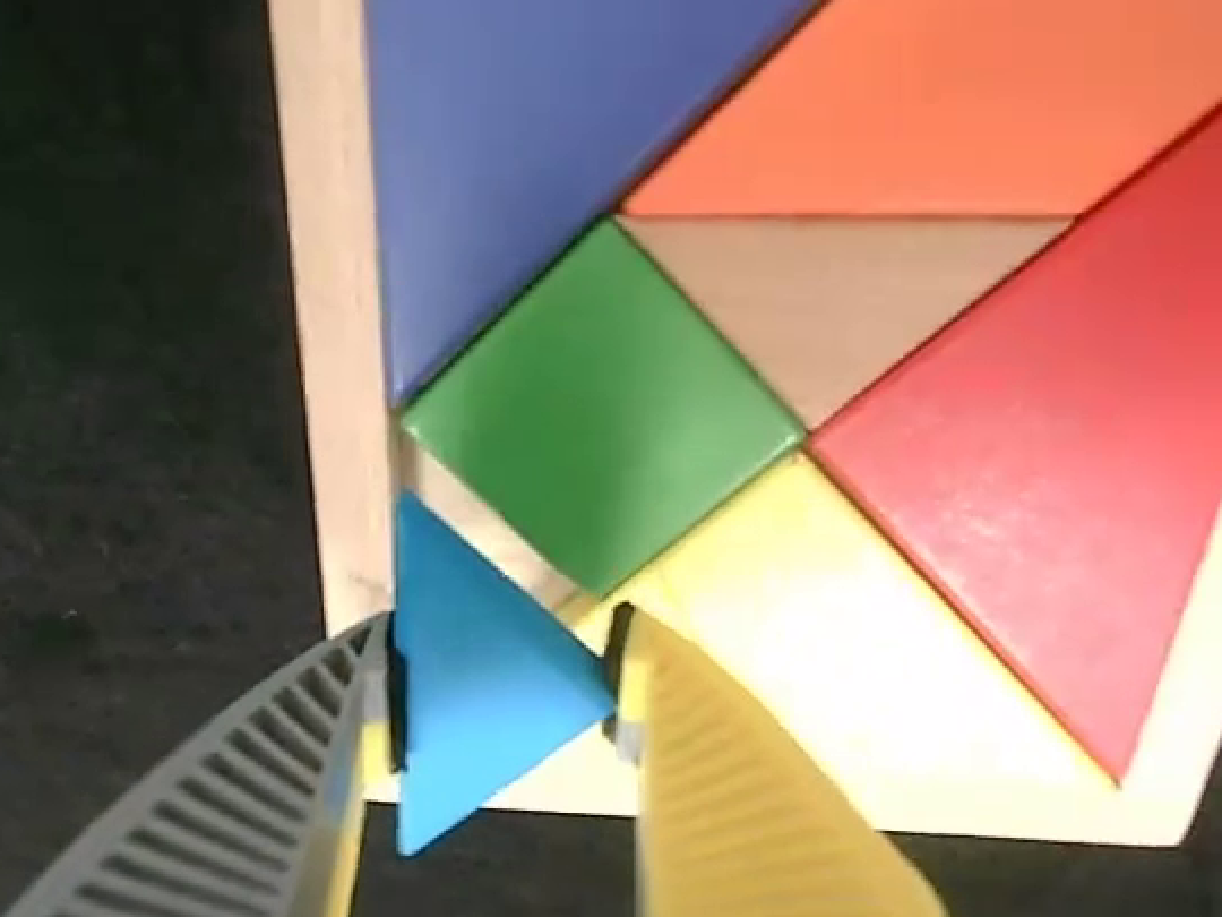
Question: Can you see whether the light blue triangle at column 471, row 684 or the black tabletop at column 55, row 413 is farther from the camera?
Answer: The black tabletop

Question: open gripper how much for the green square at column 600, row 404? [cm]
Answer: Approx. 3.6 cm

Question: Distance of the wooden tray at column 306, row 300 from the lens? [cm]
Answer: Approx. 12.4 cm

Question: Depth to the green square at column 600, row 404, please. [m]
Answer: Approx. 0.125 m

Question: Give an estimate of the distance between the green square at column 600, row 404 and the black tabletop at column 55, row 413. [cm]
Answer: Approx. 7.4 cm

